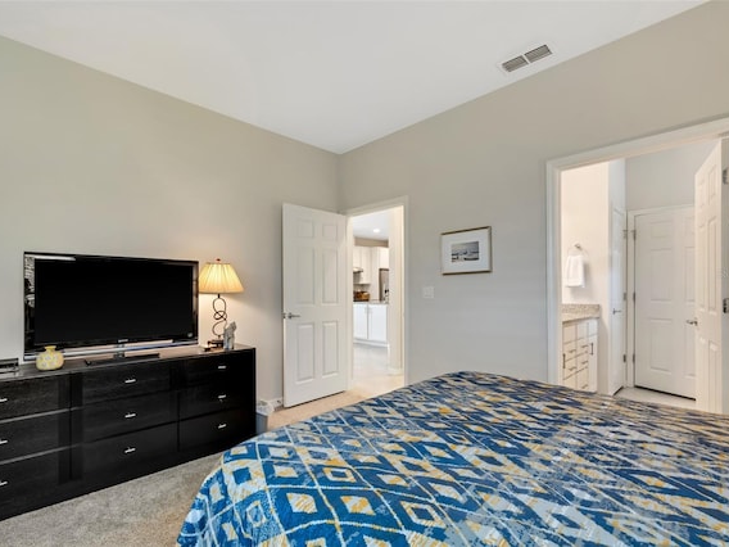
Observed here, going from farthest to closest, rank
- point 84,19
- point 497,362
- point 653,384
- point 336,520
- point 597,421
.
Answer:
1. point 653,384
2. point 497,362
3. point 84,19
4. point 597,421
5. point 336,520

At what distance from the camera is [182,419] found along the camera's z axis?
2.44 m

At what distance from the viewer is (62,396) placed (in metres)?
1.99

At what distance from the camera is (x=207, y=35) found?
2.26m

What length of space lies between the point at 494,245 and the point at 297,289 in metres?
1.94

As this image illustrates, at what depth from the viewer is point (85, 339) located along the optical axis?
2.27 meters

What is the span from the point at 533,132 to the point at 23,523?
3994mm

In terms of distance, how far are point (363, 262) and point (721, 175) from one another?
7009 mm

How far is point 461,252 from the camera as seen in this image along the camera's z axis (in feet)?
10.4

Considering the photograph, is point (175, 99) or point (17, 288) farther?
point (175, 99)

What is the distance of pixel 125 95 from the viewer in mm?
2693

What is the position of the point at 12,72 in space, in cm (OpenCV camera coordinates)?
(-226, -129, 223)

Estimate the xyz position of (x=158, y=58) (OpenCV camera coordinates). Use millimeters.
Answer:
(-1444, -1502, 2468)

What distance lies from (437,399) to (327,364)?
2.51m

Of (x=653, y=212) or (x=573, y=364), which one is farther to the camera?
(x=653, y=212)

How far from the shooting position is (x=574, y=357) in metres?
3.24

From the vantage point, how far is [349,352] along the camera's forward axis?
4.23 meters

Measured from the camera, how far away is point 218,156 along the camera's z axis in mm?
3237

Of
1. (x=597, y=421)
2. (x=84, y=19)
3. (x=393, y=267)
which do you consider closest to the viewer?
(x=597, y=421)

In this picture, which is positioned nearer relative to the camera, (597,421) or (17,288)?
(597,421)

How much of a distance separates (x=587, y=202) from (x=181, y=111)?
4.18m

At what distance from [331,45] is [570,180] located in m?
3.15

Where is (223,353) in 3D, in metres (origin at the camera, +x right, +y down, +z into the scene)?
(-1.05, 0.60, 2.65)
